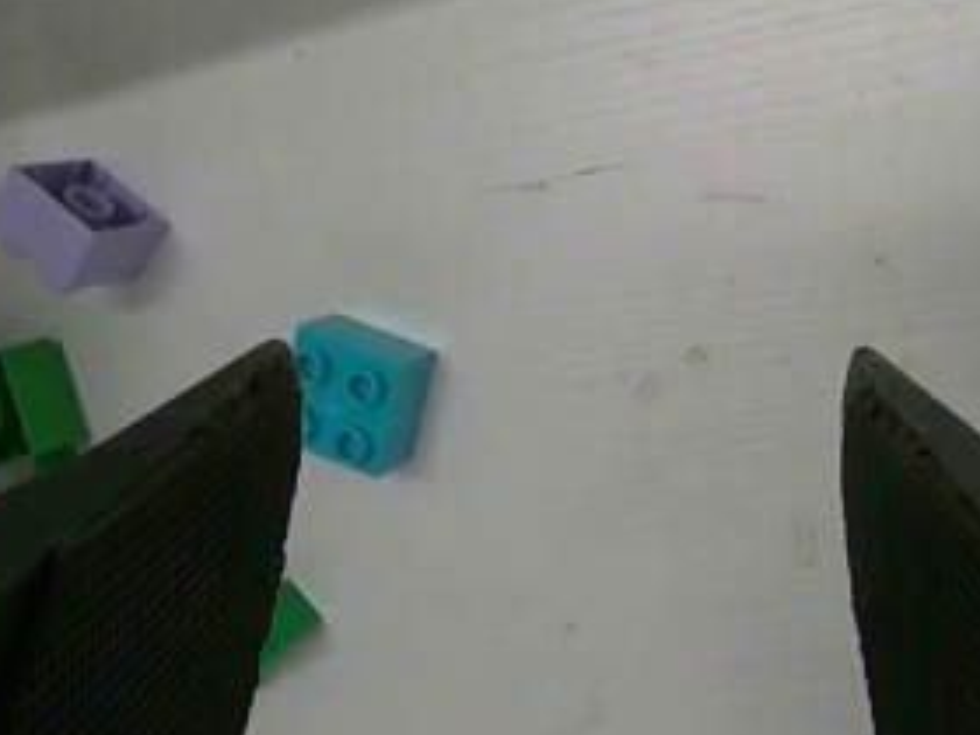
The range from the camera to the light blue lego at <362, 369> is 34.7 centimetres.
The range from the camera to the green lego at <12, 411> is 38.8 centimetres.
The range from the camera to the purple lego at <68, 218> is 35.6 centimetres.
The width of the purple lego at <68, 218> is 4.2 centimetres.
